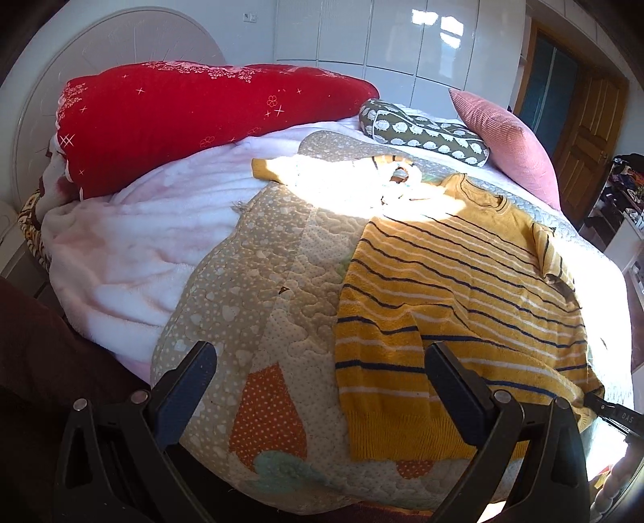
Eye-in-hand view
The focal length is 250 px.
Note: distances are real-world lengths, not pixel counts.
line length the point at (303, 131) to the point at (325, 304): 508 millimeters
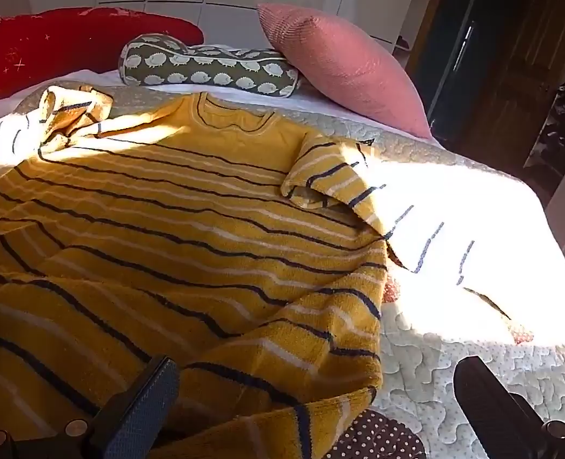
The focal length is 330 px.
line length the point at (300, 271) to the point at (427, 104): 3226 millimeters
